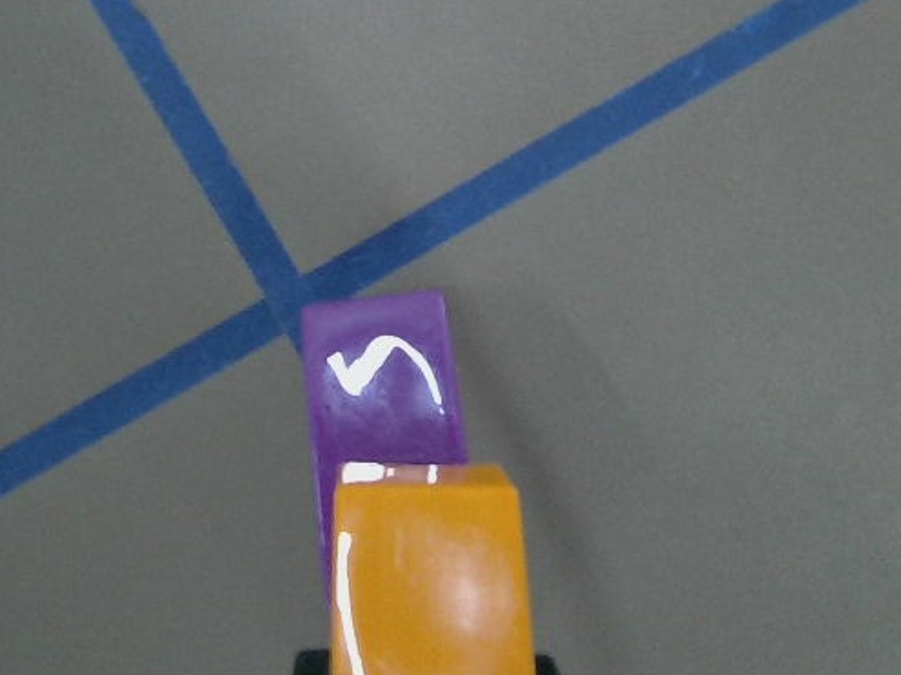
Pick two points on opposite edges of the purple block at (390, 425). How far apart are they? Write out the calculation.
Physical size ≈ 3.1 cm
Edge pixels: (312, 433), (462, 418)
Apparent size = √((462 - 312)² + (433 - 418)²) = 151 px
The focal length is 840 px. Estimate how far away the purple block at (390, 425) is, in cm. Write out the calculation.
Depth = focal length · physical size / apparent size = 840 · 3.1 / 151 = 17.2 cm
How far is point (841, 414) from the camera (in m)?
0.19
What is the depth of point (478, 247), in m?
0.20
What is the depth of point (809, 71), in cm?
19.3
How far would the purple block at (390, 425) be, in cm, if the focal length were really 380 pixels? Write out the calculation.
Depth = focal length · physical size / apparent size = 380 · 3.1 / 151 = 7.8 cm
